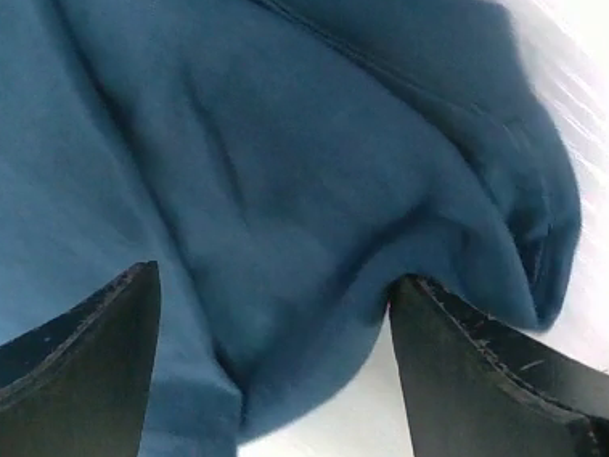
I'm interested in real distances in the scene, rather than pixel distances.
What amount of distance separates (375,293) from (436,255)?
0.061ft

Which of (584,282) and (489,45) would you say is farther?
(584,282)

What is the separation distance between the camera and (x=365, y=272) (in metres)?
0.15

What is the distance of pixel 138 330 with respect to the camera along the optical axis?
125 mm

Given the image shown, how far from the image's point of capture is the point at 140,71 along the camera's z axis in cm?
13.4

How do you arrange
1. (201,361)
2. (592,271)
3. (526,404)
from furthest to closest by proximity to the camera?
(201,361) → (592,271) → (526,404)

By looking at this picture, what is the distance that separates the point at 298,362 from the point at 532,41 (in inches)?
3.85

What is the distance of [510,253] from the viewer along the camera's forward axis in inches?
5.37

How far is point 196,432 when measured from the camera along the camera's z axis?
18.9 centimetres

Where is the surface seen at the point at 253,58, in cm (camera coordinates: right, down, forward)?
(-1.1, -3.6, 12.9)

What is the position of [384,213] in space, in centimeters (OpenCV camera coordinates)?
(1.8, -0.4, 14.1)

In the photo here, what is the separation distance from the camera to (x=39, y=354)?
9.0cm

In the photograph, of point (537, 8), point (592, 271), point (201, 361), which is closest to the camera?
point (537, 8)

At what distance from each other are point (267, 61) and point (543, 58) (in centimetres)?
5.4

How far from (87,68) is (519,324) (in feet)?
0.38

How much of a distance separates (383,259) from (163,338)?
2.61 inches

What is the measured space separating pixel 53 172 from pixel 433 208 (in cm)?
9.2

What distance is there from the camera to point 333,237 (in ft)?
0.48

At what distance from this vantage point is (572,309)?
0.488 ft

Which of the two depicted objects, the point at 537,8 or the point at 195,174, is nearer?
the point at 537,8

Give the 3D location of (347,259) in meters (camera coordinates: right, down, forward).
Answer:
(0.010, 0.007, 0.150)

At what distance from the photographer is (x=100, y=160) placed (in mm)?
147

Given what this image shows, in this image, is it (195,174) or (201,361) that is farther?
(201,361)
